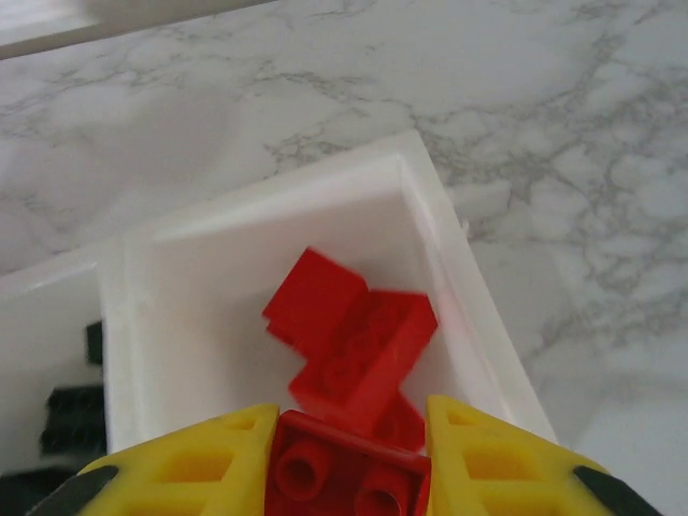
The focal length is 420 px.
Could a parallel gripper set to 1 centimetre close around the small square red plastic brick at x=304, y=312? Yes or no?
No.
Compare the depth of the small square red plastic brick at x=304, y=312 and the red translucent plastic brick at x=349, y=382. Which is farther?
The small square red plastic brick.
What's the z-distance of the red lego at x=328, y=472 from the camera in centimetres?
About 8.0 centimetres.
